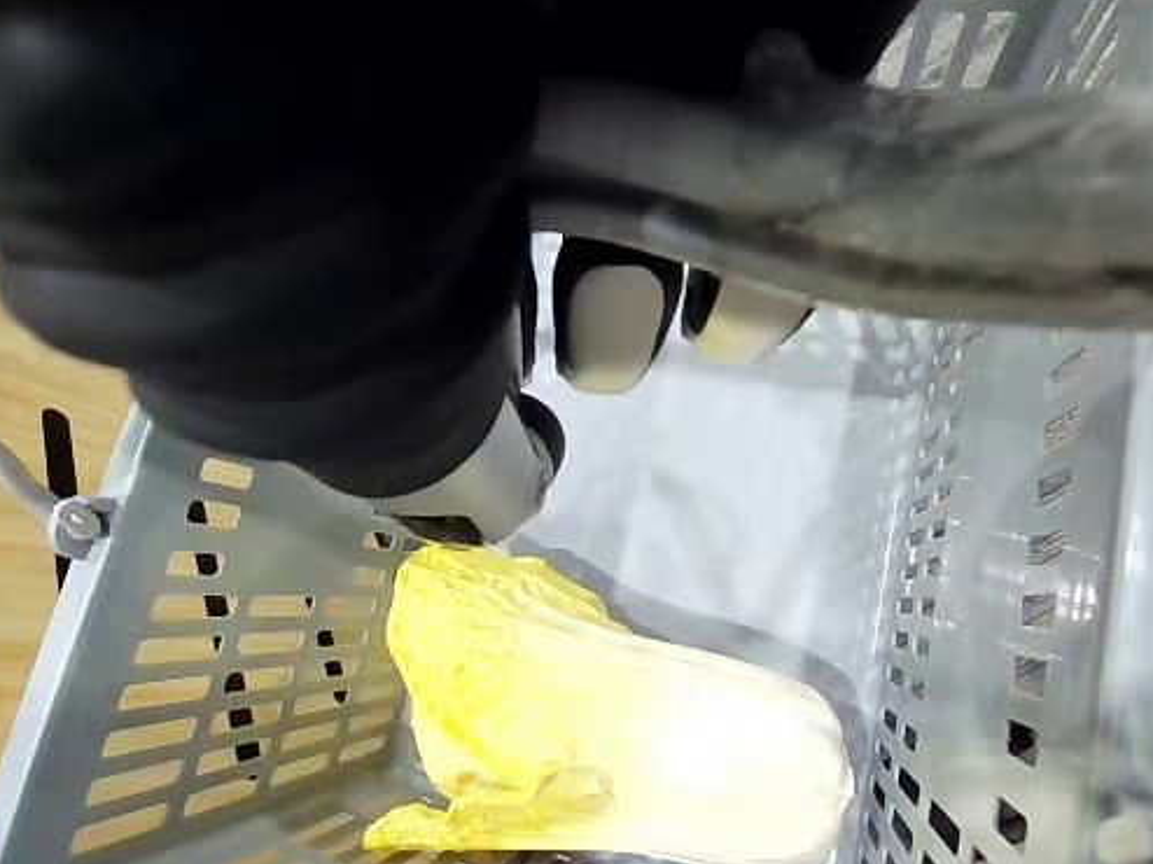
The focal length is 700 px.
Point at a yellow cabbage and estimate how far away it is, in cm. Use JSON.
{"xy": [619, 725], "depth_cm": 30.6}
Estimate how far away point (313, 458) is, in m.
0.084
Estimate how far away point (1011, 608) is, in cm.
16.4
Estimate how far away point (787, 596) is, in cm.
32.7
